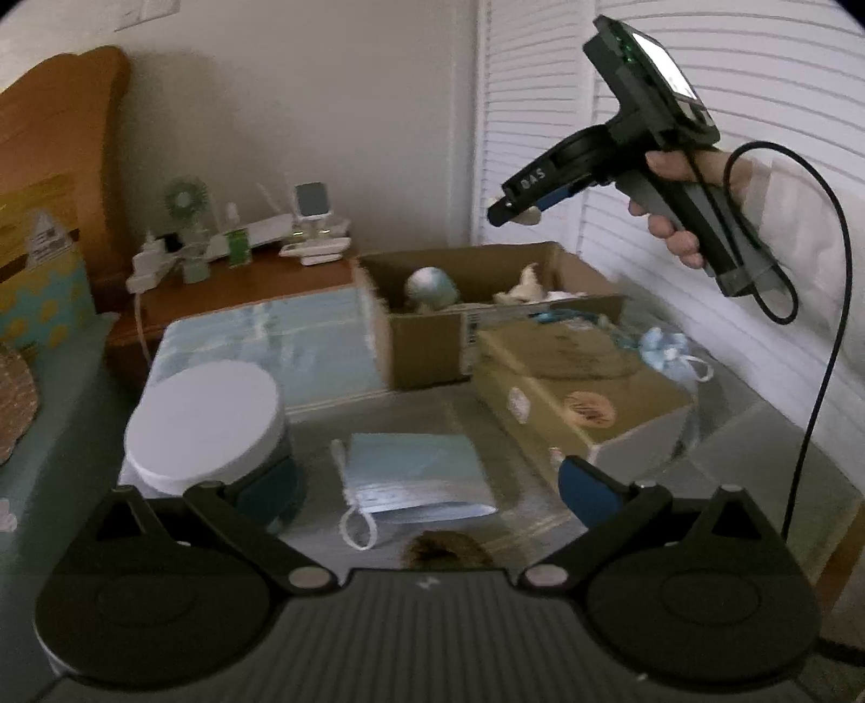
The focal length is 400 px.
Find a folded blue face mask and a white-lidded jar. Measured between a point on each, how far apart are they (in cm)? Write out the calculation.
Folded blue face mask: pixel (417, 479), depth ≈ 21.2 cm
White-lidded jar: pixel (208, 433), depth ≈ 18.2 cm
Offset across the image ≈ 11.0 cm
Depth offset = 21.2 - 18.2 = 3.0 cm
Total distance = √(offset across the image² + depth offset²) = √(11.0² + 3.0²) = 11.4 cm
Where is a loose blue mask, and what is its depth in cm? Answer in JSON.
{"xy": [668, 349], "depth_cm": 24.3}
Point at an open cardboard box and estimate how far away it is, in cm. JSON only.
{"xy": [433, 336], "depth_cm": 29.3}
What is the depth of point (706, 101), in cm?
28.8
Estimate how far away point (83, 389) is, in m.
0.442
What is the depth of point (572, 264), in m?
0.402
